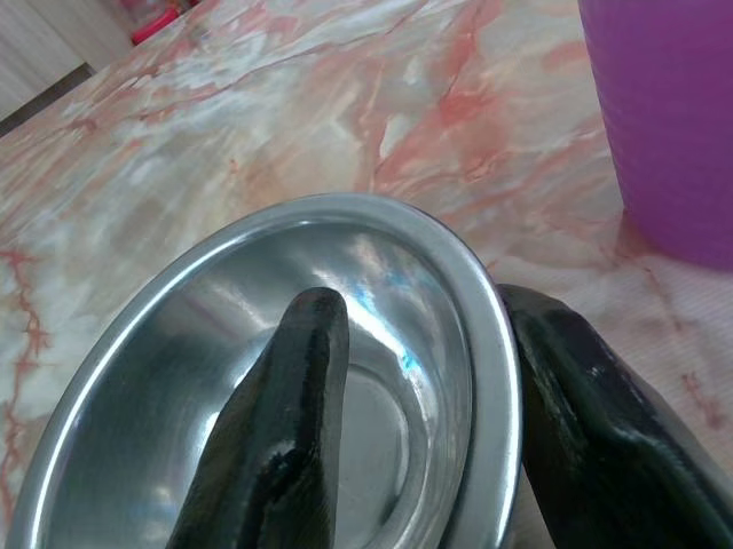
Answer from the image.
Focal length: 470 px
Query: Could you work out the distance between the cup at pixel (665, 127) and point (428, 135), in centimetres? Answer in JSON.
Result: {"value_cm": 12.2}
Query: Estimate, in the real 3D scene, the distance from point (422, 17) to point (5, 106). (in centimetres) Answer in JSON.
Result: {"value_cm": 77.1}
Query: am i right that the cup at pixel (665, 127) is further from camera than point (422, 17)
Answer in JSON.
Result: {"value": false}
